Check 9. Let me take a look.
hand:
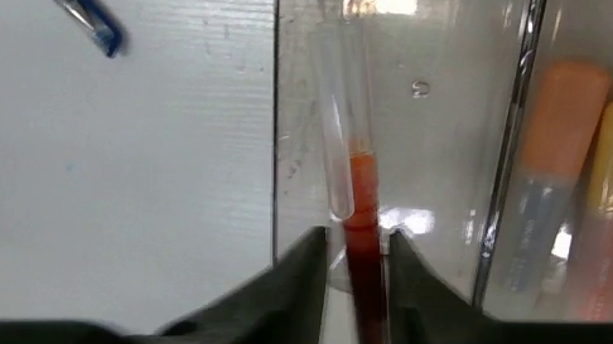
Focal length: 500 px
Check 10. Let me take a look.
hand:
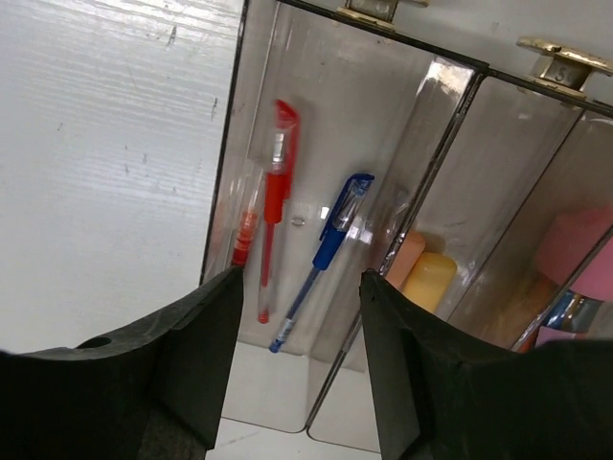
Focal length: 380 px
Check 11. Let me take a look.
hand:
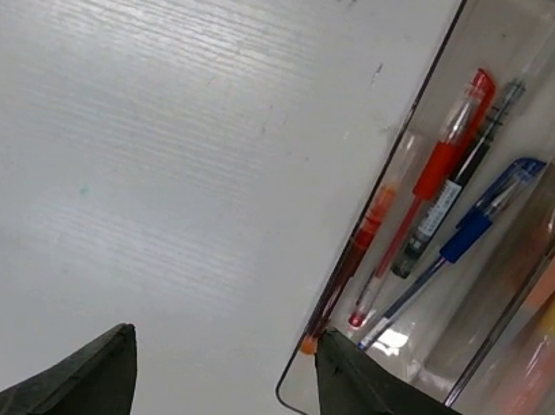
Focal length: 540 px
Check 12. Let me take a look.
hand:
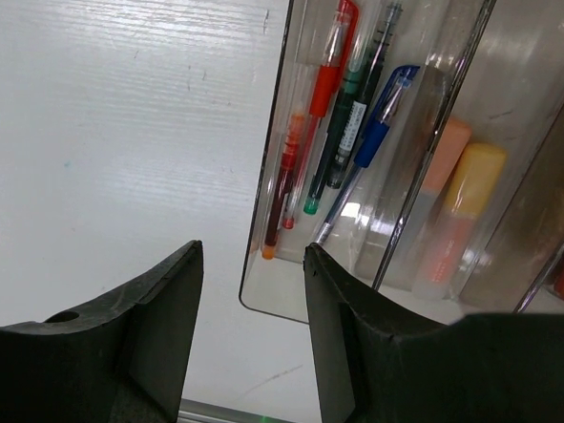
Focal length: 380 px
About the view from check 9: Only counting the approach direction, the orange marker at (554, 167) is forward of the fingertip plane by 4.4 centimeters.
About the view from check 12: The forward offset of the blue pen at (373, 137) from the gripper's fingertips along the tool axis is 9.4 centimeters.
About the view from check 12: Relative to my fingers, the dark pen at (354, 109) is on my right.
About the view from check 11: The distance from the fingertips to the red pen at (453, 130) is 18.2 centimeters.
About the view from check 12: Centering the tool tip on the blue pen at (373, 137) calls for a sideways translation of 6.9 centimeters to the right.
